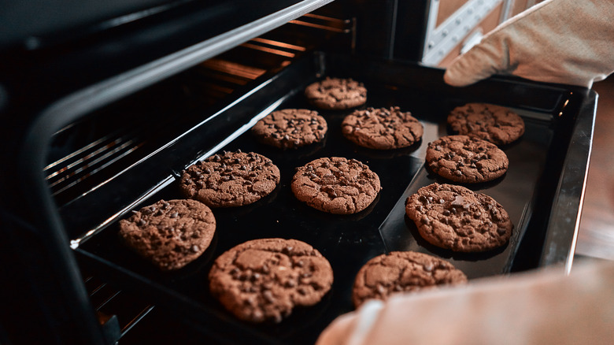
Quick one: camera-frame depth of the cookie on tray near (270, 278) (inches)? 14.9 in
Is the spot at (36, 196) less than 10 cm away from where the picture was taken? Nope
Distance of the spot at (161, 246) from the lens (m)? 0.409 m
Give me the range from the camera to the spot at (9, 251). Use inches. 11.7 in
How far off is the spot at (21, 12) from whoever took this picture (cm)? 33.0 cm
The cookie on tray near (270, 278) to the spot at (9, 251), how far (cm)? 15.9 cm
